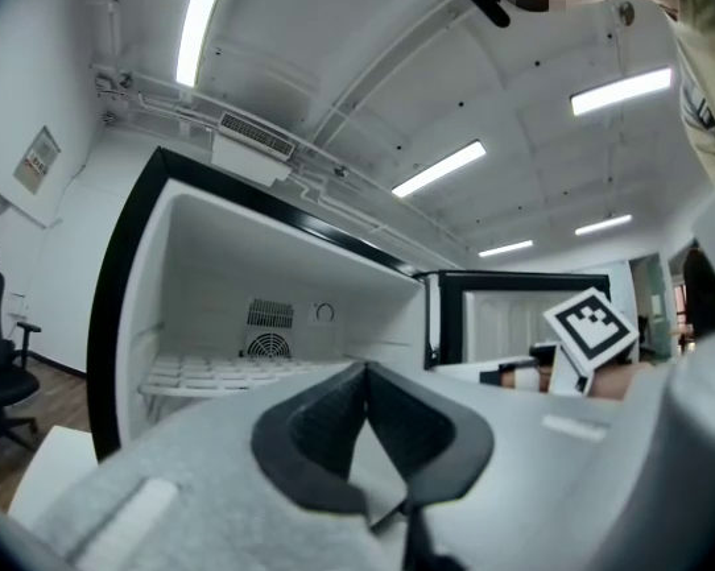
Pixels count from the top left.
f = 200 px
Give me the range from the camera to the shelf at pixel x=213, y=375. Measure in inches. 7.6 in
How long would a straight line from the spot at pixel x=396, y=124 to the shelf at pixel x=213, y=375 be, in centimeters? 305.5 cm
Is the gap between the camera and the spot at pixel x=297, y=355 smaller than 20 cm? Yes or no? No
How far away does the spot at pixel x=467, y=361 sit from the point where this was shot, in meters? 0.292 m
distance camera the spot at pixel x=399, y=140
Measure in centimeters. 239.5 cm
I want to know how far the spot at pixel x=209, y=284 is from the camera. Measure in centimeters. 27.5 cm
